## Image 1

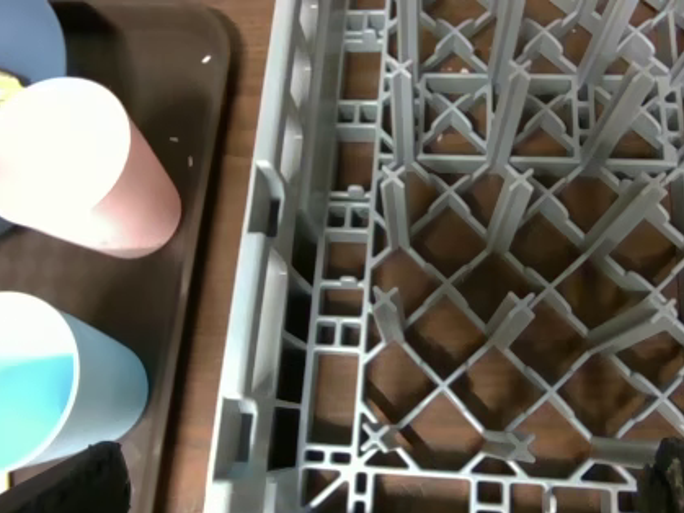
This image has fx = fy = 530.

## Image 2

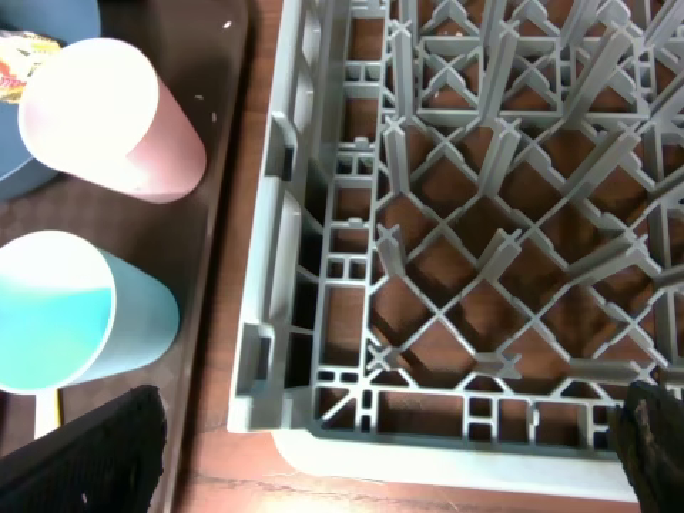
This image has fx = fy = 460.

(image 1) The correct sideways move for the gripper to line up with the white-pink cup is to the left.
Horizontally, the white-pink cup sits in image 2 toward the left.
